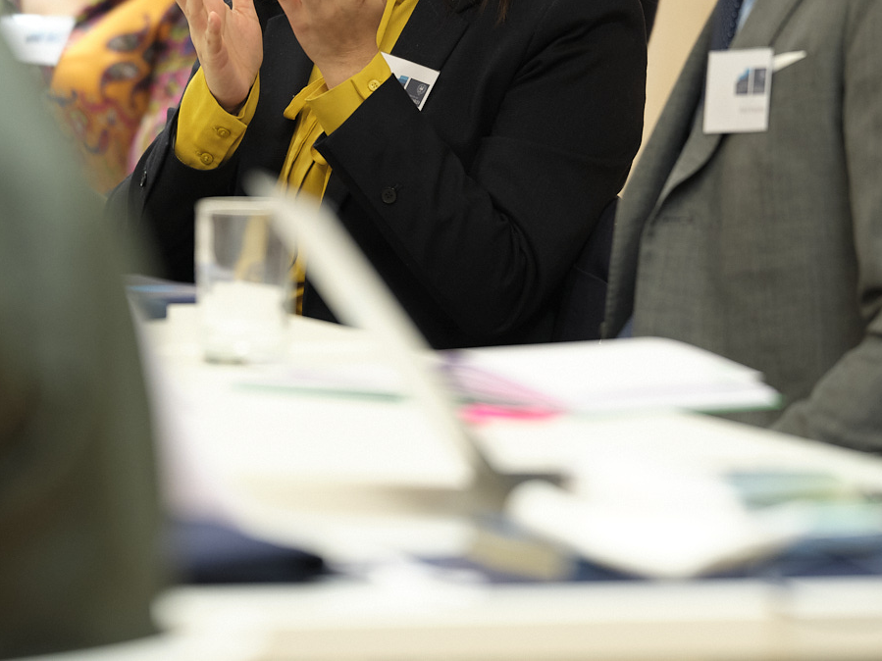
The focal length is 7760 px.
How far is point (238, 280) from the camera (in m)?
5.13
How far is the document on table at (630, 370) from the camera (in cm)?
499.6
